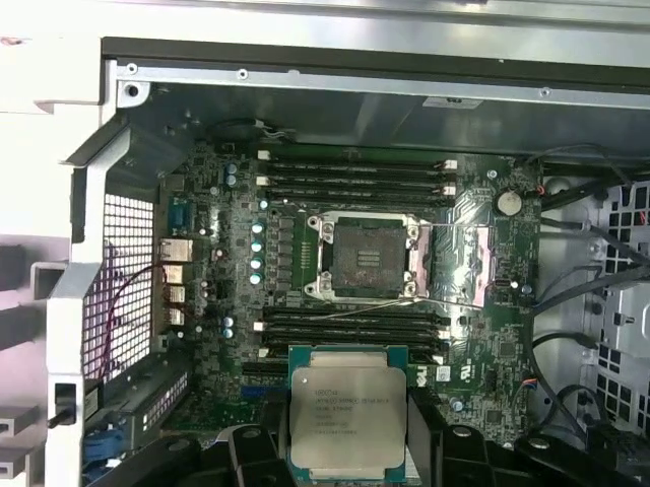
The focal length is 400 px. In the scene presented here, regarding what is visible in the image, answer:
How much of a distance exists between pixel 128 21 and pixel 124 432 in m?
0.326

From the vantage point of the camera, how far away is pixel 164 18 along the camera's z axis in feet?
1.120

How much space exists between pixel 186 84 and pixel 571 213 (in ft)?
1.093

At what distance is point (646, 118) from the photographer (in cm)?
21.9

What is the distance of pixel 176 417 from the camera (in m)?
0.281

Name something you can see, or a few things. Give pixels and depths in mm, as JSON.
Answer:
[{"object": "cpu", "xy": [347, 420], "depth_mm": 144}, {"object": "metal retention plate", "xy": [477, 266], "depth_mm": 334}, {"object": "motherboard", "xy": [204, 294], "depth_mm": 321}]

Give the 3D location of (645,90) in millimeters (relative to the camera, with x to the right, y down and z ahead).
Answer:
(148, -73, 184)

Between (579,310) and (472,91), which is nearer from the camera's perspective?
(472,91)

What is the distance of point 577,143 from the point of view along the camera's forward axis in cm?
28.5

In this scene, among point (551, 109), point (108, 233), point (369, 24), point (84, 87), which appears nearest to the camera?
point (84, 87)

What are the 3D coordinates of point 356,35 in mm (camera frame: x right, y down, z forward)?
(28, -185, 346)

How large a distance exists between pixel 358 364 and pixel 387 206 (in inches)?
8.05

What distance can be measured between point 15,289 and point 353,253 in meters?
0.293

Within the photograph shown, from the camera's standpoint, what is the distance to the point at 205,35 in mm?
343

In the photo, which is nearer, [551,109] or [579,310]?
[551,109]

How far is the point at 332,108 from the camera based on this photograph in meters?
0.243

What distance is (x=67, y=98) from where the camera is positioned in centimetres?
17.9

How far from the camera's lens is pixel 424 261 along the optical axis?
330 millimetres
